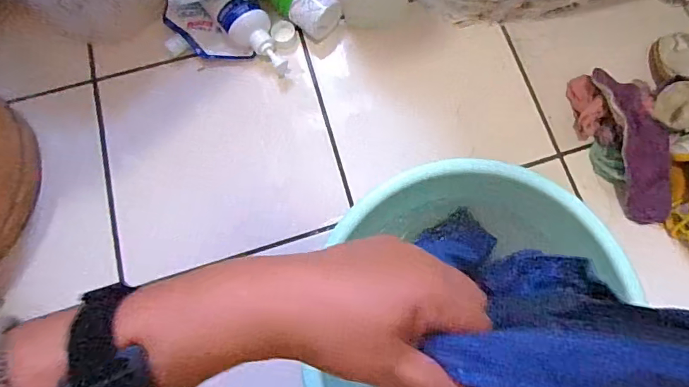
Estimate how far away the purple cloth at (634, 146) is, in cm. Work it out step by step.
Opposite edges: (604, 70), (638, 223)
Real size ≈ 21.6 cm
Size in the image = √((638 - 604)² + (223 - 70)²) = 157 px
Focal length ≈ 460 px
Depth = focal length · real size / size in the image = 460 · 21.6 / 157 = 63.3 cm
